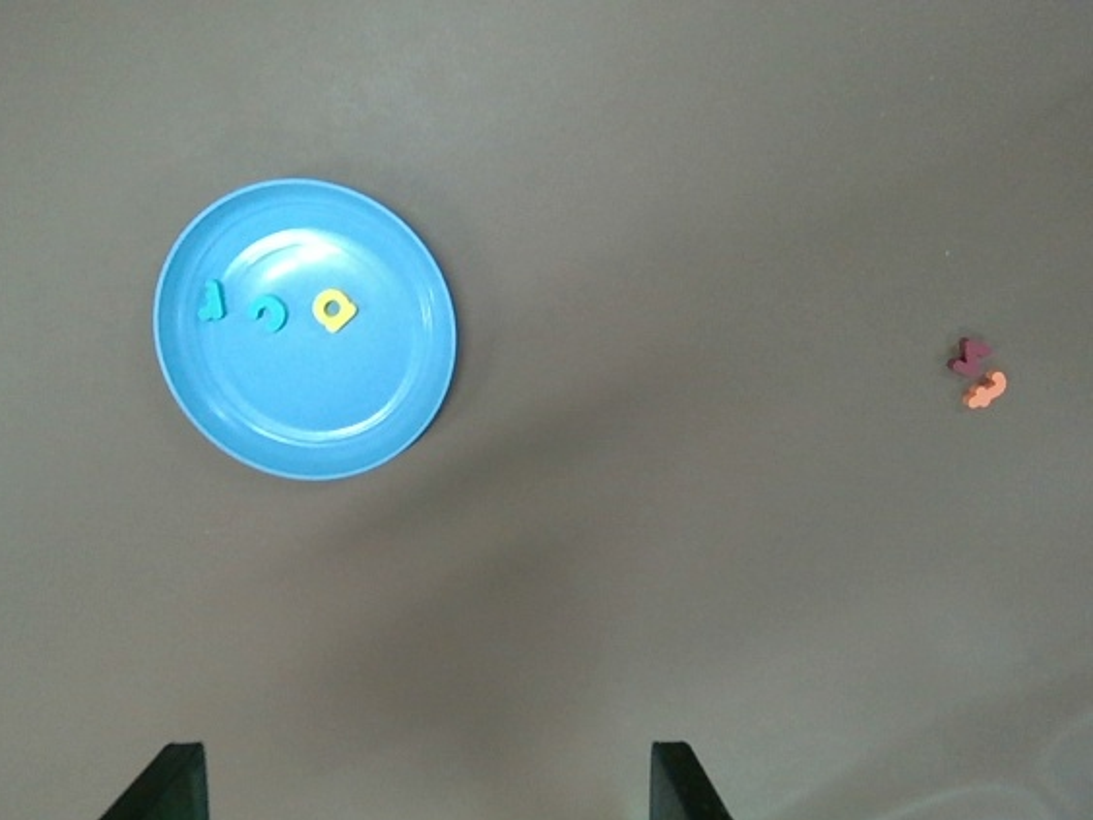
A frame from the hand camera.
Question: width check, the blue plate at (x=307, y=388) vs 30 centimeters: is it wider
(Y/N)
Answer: N

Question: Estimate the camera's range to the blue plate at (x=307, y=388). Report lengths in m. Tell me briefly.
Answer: Relative to the camera, the blue plate at (x=307, y=388) sits at a depth of 0.524 meters.

